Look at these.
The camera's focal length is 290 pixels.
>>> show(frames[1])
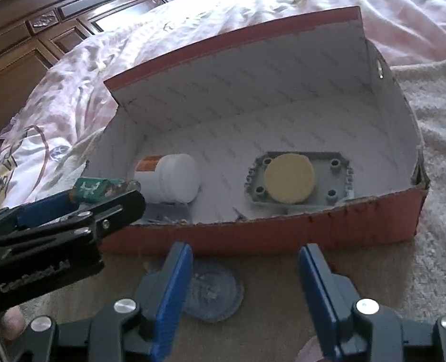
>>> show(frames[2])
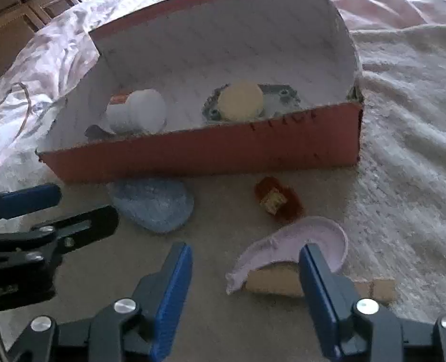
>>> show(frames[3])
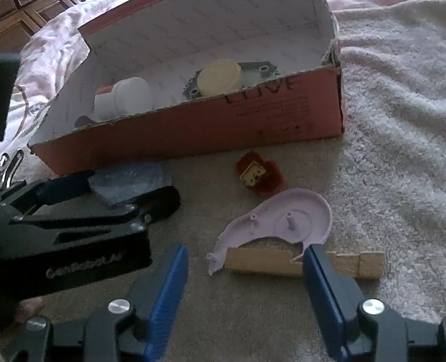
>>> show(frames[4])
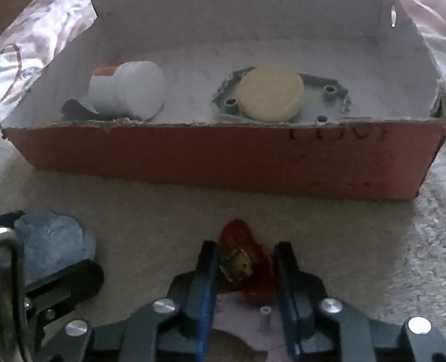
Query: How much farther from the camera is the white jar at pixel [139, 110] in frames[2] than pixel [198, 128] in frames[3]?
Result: 0.054 m.
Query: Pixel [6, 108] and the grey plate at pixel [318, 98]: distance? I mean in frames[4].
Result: 0.361 m.
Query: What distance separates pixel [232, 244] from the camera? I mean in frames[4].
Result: 0.122 m.
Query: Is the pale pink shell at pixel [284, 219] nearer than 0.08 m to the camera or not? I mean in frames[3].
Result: No.
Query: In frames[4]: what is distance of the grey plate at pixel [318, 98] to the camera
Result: 0.135 m.
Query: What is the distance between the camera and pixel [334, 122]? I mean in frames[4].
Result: 0.097 m.
